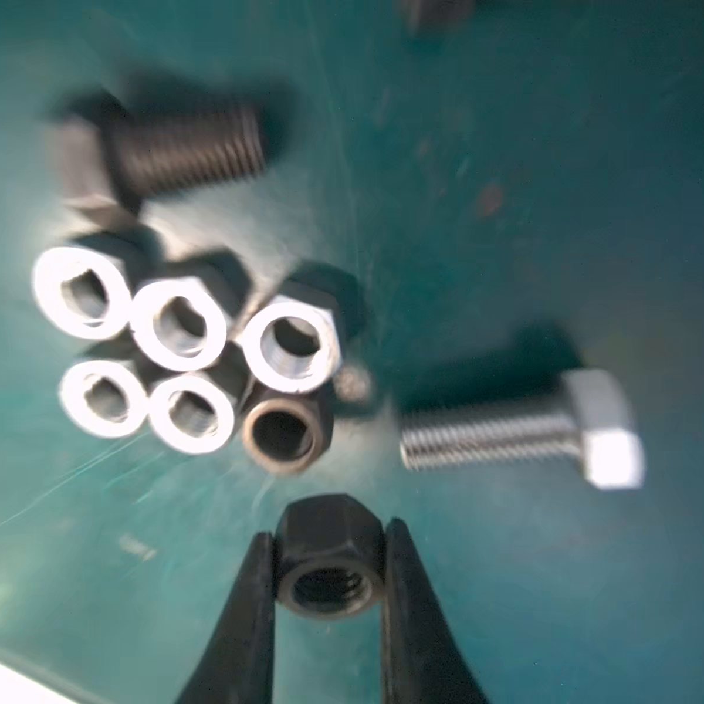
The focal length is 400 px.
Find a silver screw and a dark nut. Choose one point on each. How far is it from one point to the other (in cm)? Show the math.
Silver screw: at (575, 423), depth: about 8.8 cm
Dark nut: at (290, 423), depth: about 11.0 cm
Difference in the image plane: about 6.4 cm
Depth difference = 11.0 - 8.8 = 2.2 cm
Straight-line distance = sqrt(difference in the image plane^2 + depth difference^2) = sqrt(6.4^2 + 2.2^2) = 6.8 cm
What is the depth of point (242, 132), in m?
0.079
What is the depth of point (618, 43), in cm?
7.6
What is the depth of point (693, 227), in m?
0.086
